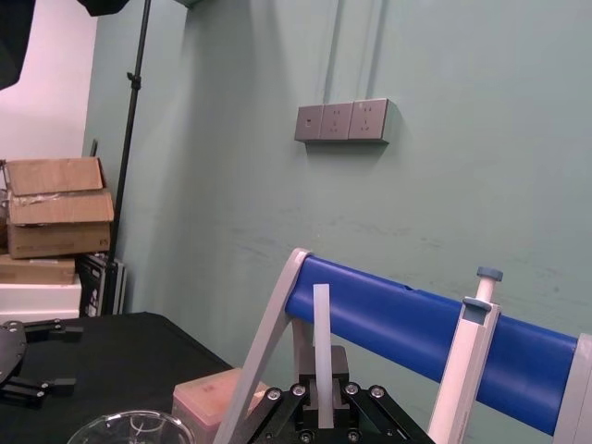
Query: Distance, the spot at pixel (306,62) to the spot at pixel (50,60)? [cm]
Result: Roughly 209.1cm in a straight line.
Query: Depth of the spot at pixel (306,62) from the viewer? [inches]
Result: Roughly 39.2in from the viewpoint.
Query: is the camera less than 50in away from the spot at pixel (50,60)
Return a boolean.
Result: false
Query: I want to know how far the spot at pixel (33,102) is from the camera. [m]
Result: About 2.229m.
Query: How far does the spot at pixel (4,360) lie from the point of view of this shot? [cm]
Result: I'd say 36.5cm.
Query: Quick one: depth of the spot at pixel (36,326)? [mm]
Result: Roughly 419mm from the viewpoint.
